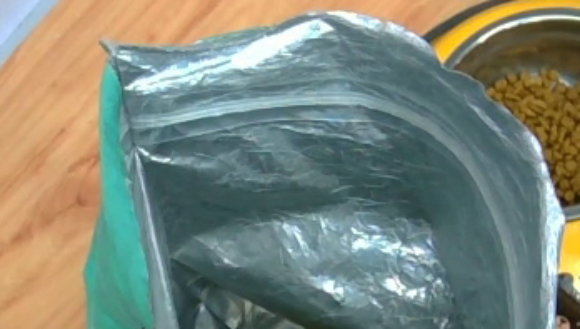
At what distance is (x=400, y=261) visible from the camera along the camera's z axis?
8.80 inches

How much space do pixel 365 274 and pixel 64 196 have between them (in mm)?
391

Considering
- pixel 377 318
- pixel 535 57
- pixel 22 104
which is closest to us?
pixel 377 318

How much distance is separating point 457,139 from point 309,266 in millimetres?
68

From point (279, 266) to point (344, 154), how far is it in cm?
4.3

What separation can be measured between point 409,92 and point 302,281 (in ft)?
0.235

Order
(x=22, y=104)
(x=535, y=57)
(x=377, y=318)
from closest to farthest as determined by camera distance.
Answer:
(x=377, y=318), (x=535, y=57), (x=22, y=104)

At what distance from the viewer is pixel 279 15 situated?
575 millimetres

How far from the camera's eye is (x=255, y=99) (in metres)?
0.201

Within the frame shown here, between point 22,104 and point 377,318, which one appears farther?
point 22,104

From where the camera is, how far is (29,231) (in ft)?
1.818

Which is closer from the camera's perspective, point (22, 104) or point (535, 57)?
point (535, 57)

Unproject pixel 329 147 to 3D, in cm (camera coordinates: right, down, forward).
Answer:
(1.0, -0.4, 21.3)

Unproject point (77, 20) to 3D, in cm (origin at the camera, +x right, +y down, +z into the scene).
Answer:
(-18.2, -12.2, 61.3)

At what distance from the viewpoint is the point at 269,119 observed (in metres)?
0.205

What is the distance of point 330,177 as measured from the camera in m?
0.219

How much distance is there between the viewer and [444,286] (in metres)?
0.220

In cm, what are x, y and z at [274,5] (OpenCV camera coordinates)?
(-1.5, -12.0, 57.9)

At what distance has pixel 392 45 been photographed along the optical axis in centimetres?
18.4

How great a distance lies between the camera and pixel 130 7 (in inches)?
23.85

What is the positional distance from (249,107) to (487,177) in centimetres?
6.5

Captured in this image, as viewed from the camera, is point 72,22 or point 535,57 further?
point 72,22

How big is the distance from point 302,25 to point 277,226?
6.6cm
